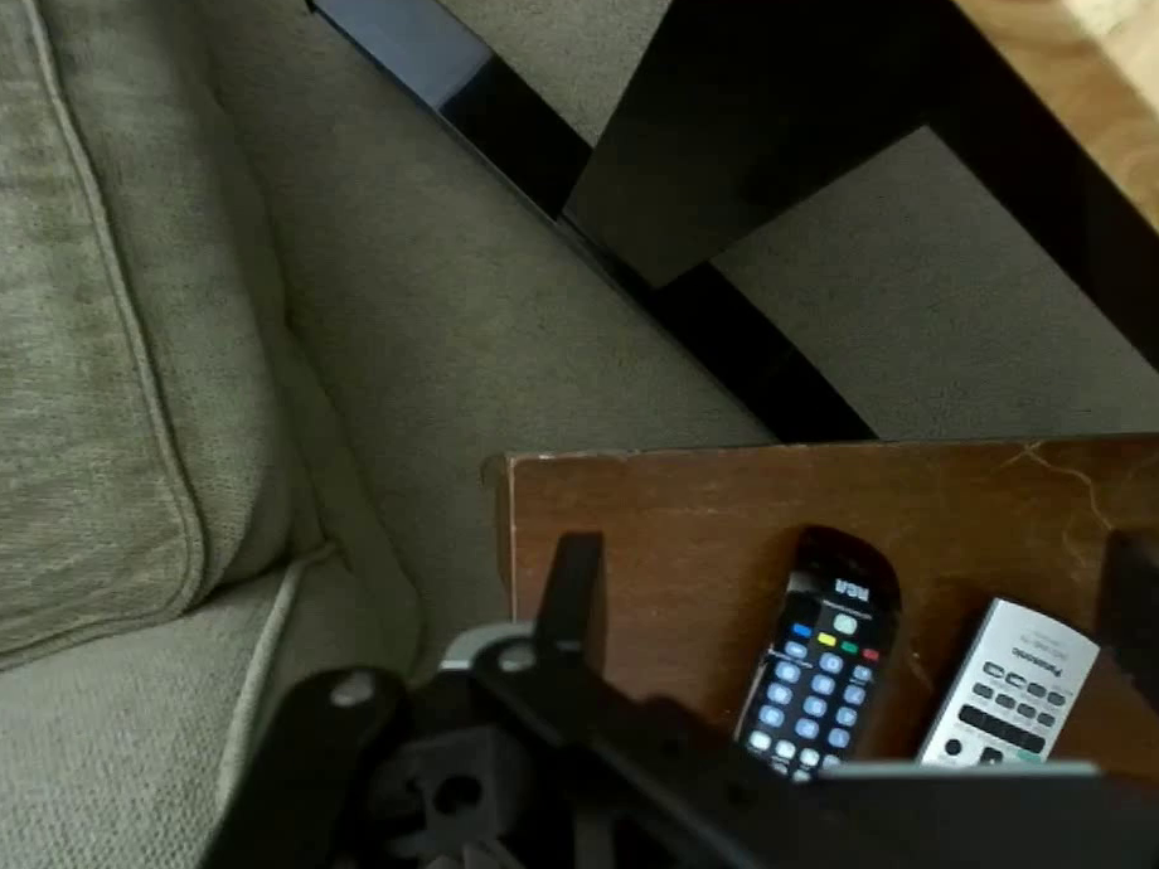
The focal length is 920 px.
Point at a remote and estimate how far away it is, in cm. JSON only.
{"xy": [814, 680], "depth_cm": 34.0}
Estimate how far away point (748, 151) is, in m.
0.427
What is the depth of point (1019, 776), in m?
0.096
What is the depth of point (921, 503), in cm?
38.1
